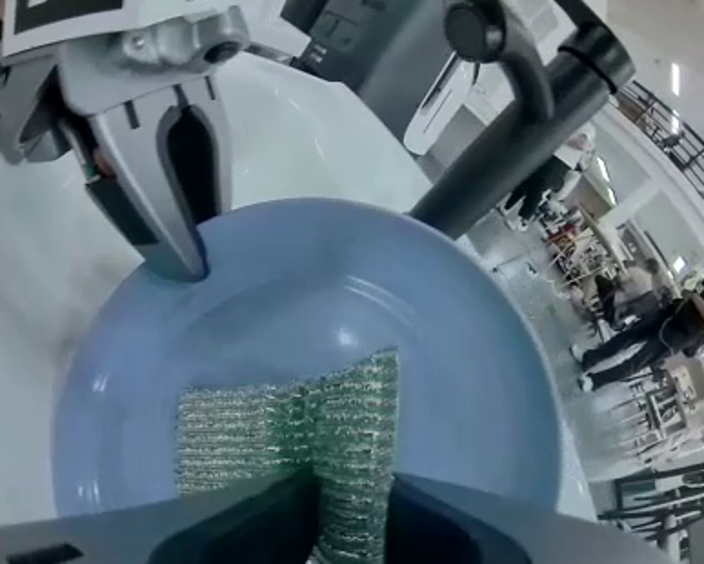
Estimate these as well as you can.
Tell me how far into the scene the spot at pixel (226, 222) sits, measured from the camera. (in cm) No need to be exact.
14 centimetres
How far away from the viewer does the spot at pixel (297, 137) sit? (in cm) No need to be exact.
26 centimetres
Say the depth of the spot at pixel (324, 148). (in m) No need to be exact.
0.27 metres
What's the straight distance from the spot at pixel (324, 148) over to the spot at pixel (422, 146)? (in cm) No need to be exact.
126 centimetres
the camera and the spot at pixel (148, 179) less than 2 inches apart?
Nope
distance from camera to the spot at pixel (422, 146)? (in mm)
1329 millimetres
